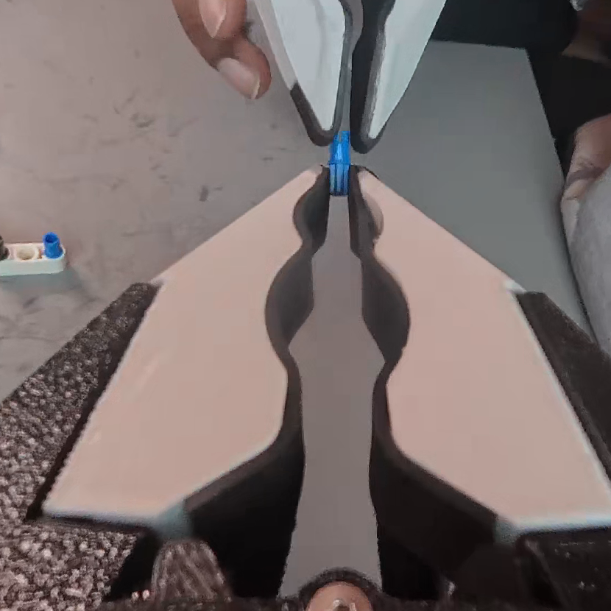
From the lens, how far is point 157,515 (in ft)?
0.223

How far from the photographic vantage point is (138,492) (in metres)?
0.070

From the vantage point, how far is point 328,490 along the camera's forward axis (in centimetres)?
19.5

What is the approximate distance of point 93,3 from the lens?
0.276 metres

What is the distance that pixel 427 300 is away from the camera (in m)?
0.094

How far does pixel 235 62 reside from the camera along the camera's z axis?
0.583ft

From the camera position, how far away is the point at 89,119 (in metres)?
0.243

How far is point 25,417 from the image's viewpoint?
0.079 m
